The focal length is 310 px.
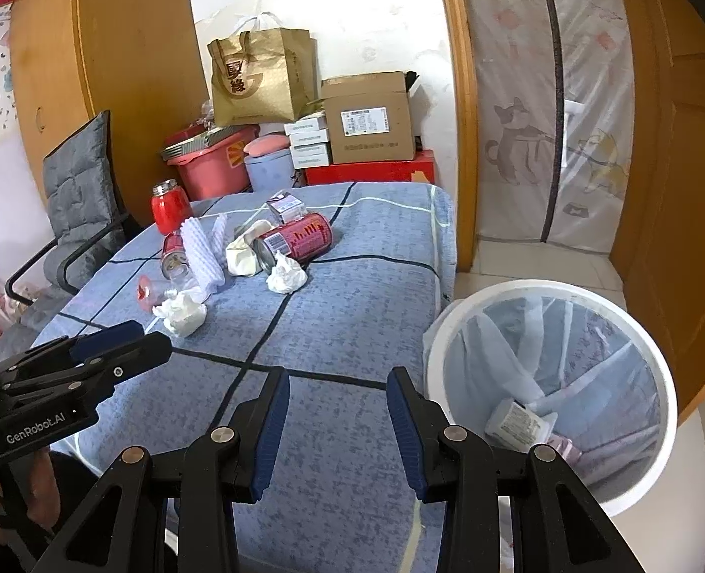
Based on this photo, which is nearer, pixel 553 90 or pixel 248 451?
pixel 248 451

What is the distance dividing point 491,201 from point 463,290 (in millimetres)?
472

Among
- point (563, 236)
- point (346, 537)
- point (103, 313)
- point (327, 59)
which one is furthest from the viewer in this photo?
point (563, 236)

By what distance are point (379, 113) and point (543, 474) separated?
88.8 cm

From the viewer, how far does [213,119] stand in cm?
91.1

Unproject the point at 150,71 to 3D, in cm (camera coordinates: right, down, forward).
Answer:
(-67.5, -75.6, 68.9)

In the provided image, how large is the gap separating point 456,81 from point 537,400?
0.904m

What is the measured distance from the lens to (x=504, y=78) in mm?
896

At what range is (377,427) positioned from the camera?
7.40 inches

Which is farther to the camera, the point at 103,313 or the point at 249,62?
the point at 249,62

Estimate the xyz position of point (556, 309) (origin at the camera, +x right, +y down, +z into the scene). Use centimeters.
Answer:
(22.3, 2.2, 28.2)

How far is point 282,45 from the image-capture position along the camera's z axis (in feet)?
2.130

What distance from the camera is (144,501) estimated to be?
0.047 metres

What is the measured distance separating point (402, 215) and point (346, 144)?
0.518m

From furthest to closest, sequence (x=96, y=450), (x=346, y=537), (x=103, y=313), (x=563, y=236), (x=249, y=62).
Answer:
(x=563, y=236)
(x=249, y=62)
(x=103, y=313)
(x=96, y=450)
(x=346, y=537)

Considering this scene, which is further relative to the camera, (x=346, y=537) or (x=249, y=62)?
(x=249, y=62)

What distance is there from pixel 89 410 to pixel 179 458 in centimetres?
6.3

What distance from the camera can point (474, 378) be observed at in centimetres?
29.3

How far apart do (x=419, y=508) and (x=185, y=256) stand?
38.1 cm

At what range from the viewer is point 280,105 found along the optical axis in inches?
30.48

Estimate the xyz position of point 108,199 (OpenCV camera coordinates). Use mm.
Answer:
(-586, -221, 553)

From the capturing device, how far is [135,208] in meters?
0.780

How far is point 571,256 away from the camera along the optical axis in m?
1.183
